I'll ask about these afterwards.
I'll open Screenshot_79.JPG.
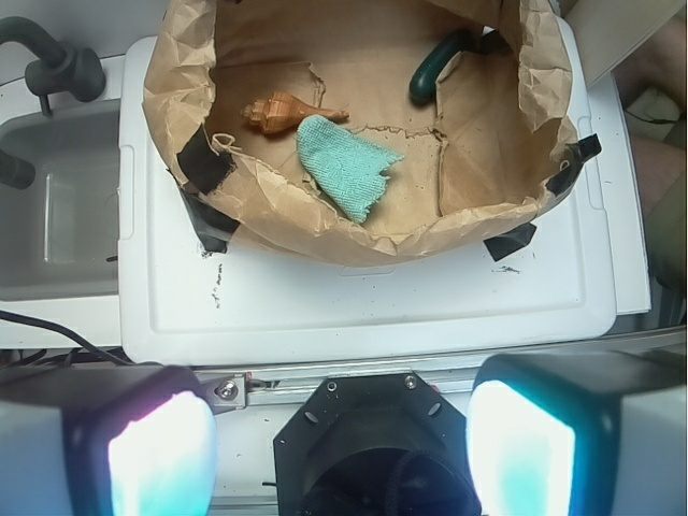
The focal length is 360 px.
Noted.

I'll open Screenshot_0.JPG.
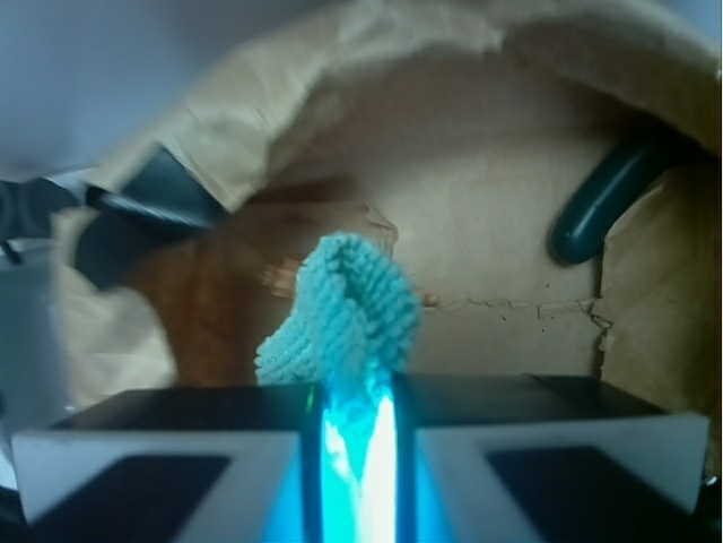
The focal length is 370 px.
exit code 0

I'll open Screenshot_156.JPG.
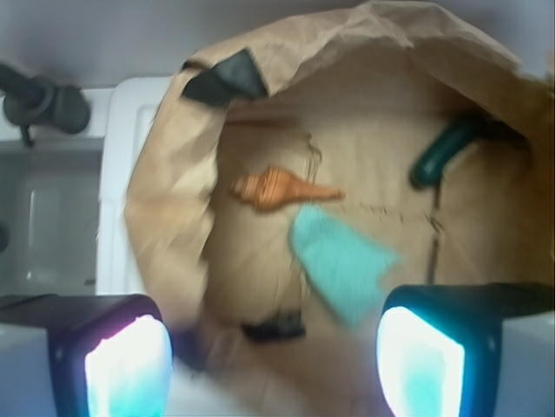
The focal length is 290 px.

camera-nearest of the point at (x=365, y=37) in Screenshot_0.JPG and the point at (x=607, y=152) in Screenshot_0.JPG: the point at (x=365, y=37) in Screenshot_0.JPG
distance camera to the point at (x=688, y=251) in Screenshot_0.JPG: 15.9 centimeters
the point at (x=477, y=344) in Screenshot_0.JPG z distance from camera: 18.9 centimeters
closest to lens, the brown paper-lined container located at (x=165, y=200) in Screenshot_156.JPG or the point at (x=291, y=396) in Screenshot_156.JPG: the point at (x=291, y=396) in Screenshot_156.JPG
